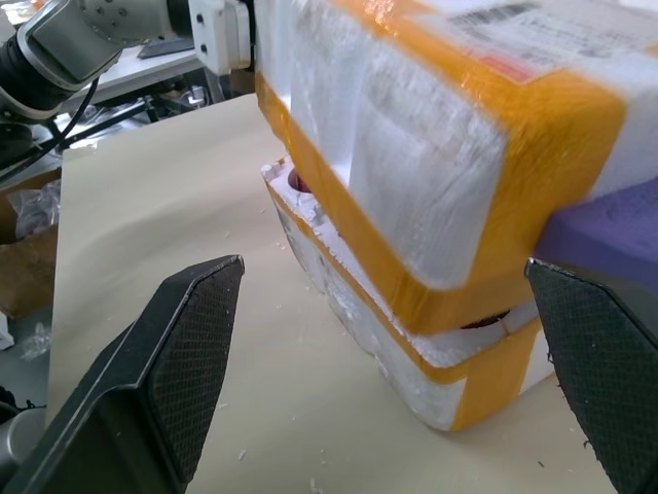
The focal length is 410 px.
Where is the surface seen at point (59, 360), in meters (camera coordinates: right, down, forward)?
(-0.248, 0.107, 0.375)

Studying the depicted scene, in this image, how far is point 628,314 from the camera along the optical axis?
0.219 ft

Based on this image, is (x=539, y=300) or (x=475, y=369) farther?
(x=475, y=369)

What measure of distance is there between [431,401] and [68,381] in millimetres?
314

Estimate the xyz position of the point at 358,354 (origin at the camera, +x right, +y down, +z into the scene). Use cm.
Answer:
(2.7, 8.5, 32.1)

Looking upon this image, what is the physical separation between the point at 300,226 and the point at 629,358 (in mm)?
263

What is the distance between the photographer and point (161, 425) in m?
0.061

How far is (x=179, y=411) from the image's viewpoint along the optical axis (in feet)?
0.216

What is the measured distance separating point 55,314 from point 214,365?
42.4 centimetres

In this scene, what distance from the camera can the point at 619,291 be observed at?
72 mm

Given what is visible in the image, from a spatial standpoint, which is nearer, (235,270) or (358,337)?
(235,270)

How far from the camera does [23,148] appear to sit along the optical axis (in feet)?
1.306

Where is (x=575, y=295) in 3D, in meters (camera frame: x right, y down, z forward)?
(0.051, 0.010, 0.081)

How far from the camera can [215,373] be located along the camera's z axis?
0.265 ft

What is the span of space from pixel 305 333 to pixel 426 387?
141mm

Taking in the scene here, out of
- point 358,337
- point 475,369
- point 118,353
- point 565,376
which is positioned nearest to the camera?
point 118,353

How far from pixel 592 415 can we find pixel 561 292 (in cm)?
2.5

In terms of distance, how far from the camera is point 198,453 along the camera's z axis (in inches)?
2.82

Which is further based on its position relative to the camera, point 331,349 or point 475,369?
point 331,349

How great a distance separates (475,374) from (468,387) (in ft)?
0.036

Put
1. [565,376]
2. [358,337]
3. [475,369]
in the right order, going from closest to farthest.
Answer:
[565,376] → [475,369] → [358,337]

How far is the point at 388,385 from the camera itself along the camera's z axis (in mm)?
296

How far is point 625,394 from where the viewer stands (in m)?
0.066
